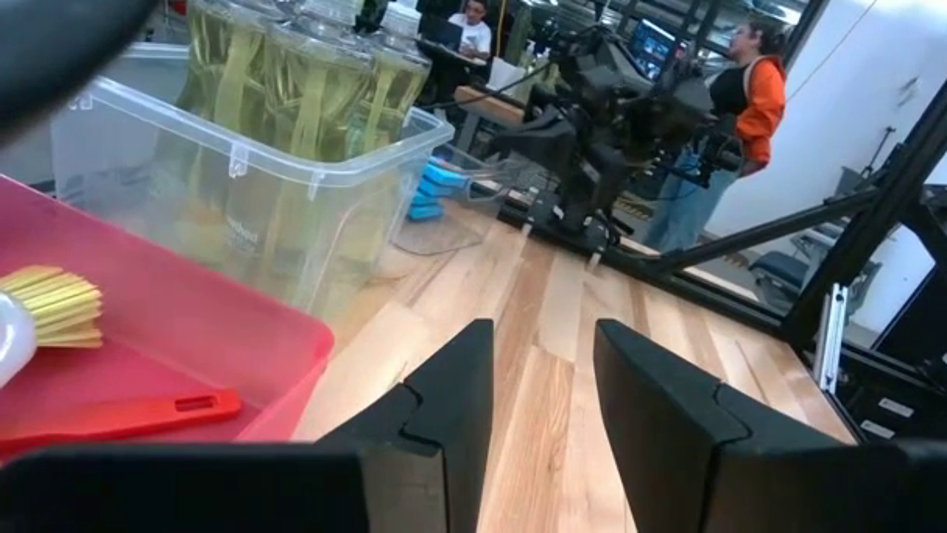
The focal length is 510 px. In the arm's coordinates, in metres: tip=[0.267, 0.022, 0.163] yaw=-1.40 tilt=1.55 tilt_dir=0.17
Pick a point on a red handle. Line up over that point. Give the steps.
Red handle: pixel (119, 418)
Going straight down, the gripper lands: below the image
Gap right in the image ≈ -0.159 m
Gap up in the image ≈ 0.109 m
Image right, in the arm's axes = (cos(yaw), sin(yaw)) = (cos(-1.40), sin(-1.40)) = (0.170, -0.985)
Image up, in the arm's axes = (-sin(yaw), cos(yaw)) = (0.985, 0.170)
Move = gap right · image right + gap up · image up = -0.159 · (0.170, -0.985) + 0.109 · (0.985, 0.170) = (0.080, 0.175) m
Target = tip + move = (0.267, 0.022) + (0.080, 0.175) = (0.347, 0.197) m
Distance to move = √(0.080² + 0.175²) = 0.192 m
Lined up to begin with (within 0.02 m)? 0.192 ≥ 0.02, so no
